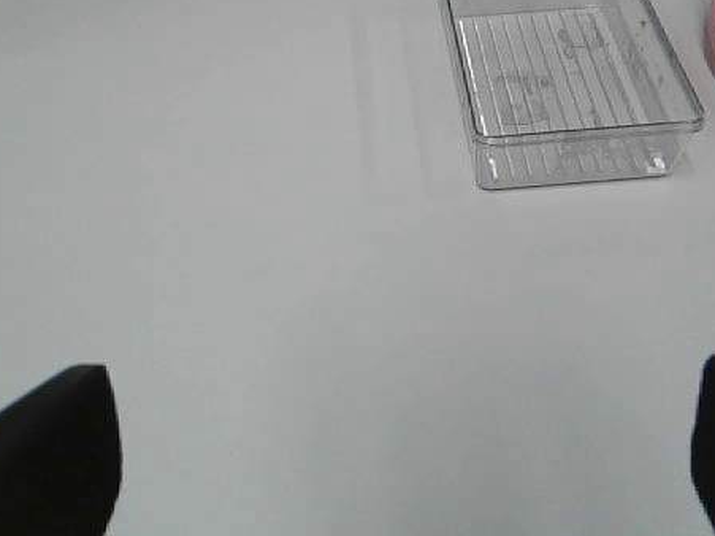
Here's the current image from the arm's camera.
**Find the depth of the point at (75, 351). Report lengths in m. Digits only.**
0.420

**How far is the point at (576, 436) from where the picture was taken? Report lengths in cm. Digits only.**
37.6

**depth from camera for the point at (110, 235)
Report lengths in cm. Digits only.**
46.5

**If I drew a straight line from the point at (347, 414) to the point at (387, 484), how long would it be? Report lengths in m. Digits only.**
0.040

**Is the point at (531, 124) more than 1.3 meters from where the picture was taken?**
No

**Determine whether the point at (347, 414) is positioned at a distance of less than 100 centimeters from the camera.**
Yes

